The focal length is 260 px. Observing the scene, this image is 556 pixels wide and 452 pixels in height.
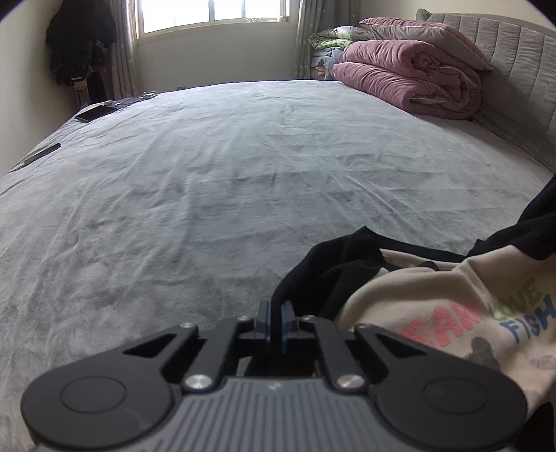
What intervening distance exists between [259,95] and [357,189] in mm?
712

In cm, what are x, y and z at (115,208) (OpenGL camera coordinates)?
(-21.7, 5.0, -30.7)

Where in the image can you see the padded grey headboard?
(521,62)

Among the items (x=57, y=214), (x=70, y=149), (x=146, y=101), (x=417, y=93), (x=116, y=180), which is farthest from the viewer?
(x=146, y=101)

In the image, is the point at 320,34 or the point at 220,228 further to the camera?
the point at 320,34

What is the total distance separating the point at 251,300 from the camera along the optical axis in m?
0.203

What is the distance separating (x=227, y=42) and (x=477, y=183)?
90.69 inches

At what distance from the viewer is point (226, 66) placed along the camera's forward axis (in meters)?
1.894

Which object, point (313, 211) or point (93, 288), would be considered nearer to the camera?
point (93, 288)

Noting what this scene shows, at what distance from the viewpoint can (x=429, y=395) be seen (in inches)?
1.91

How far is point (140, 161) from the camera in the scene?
1.378 feet

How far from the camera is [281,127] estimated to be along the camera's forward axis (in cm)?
54.4

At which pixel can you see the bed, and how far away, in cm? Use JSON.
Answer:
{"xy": [226, 173], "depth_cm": 36.8}

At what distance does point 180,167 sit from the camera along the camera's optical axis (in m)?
0.393

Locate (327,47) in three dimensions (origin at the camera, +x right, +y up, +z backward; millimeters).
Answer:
(412, 1524, -1549)

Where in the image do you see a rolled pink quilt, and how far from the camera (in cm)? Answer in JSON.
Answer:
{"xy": [410, 81], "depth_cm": 75.3}

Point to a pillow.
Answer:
(423,33)

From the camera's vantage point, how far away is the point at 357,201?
1.020ft

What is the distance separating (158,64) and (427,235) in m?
2.473

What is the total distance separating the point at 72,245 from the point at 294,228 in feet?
0.896

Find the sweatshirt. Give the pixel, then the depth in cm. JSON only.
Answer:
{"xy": [434, 306], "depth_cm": 14.6}

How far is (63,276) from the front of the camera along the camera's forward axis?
0.217 metres
